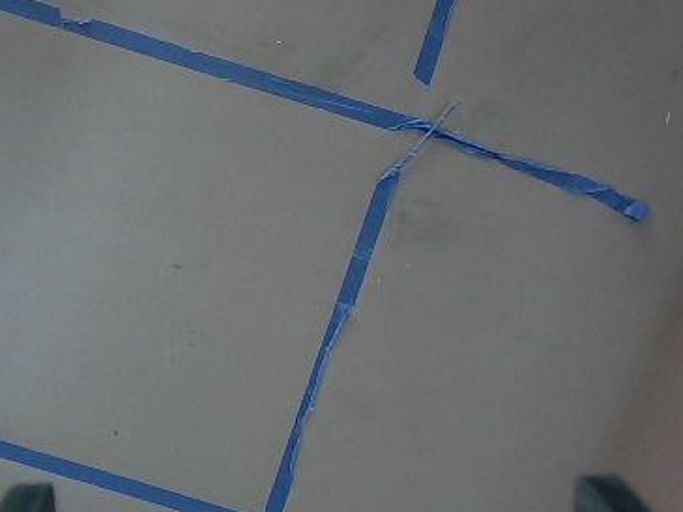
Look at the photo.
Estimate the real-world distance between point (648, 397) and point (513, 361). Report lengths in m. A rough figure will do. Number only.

0.08

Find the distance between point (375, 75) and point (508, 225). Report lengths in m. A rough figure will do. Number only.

0.11

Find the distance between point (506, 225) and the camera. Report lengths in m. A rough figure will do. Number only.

0.47

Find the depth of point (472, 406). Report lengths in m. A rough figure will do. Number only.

0.49

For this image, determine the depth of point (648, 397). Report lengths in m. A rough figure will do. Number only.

0.50

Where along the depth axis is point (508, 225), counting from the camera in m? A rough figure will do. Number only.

0.47

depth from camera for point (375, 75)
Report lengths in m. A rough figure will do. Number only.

0.45

